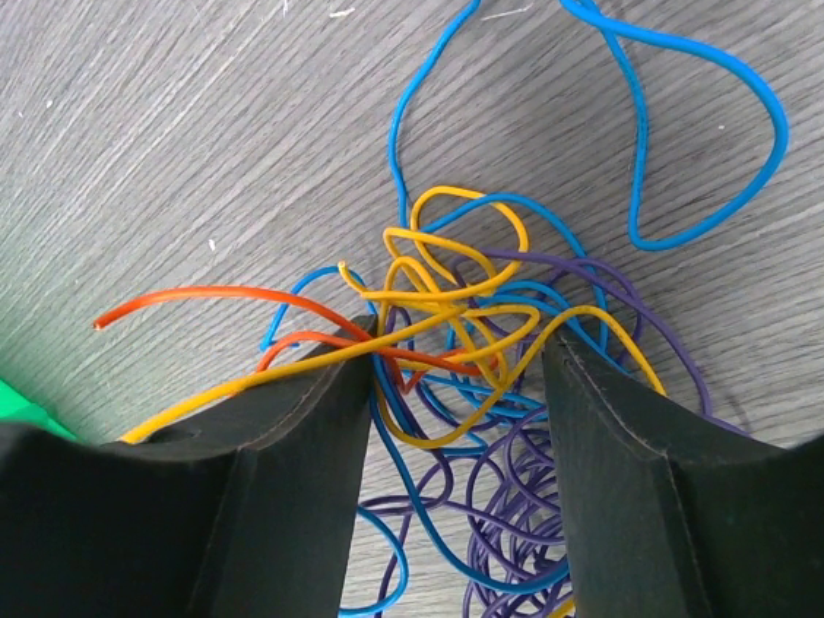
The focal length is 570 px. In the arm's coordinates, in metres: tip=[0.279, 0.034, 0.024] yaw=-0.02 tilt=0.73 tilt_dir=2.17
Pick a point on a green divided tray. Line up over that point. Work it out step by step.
Green divided tray: pixel (18, 406)
Spot straight below the gripper: (458, 336)
Gap right in the picture ≈ -0.254 m
Gap up in the picture ≈ -0.094 m
Picture right, in the arm's axes = (cos(yaw), sin(yaw)) = (cos(-0.02), sin(-0.02)) = (1.000, -0.020)
Picture up, in the arm's axes = (-sin(yaw), cos(yaw)) = (0.020, 1.000)
Move = gap right × picture right + gap up × picture up = -0.254 × (1.000, -0.020) + (-0.094) × (0.020, 1.000) = (-0.256, -0.089) m
New position = tip + move = (0.279, 0.034) + (-0.256, -0.089) = (0.023, -0.055) m
Length of the move = √((-0.256)² + (-0.089)²) = 0.271 m
Lined up already (within 0.02 m)? 0.271 ≥ 0.02, so no
